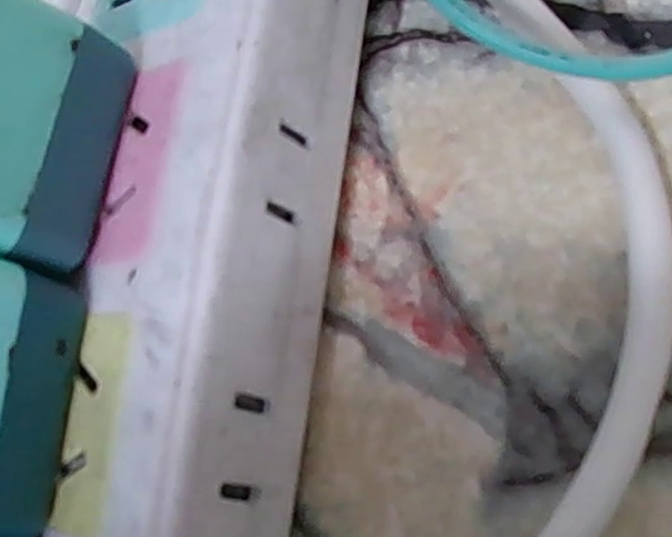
[request] More than 200 millimetres between the camera and the point at <448, 400>?
1) Yes 2) No
[reply] 2)
[request] More than 190 millimetres between the camera and the point at <320, 145>?
1) Yes 2) No
[reply] 2)
[request] More than 300 millimetres between the camera and the point at <644, 271>?
1) No 2) Yes
[reply] 1)
[request] More than 200 millimetres between the camera and the point at <256, 373>?
1) No 2) Yes
[reply] 1)
[request] More than 200 millimetres between the camera and the point at <641, 250>?
1) No 2) Yes
[reply] 1)
[request] More than 400 millimetres between the camera and the point at <368, 97>?
1) Yes 2) No
[reply] 2)
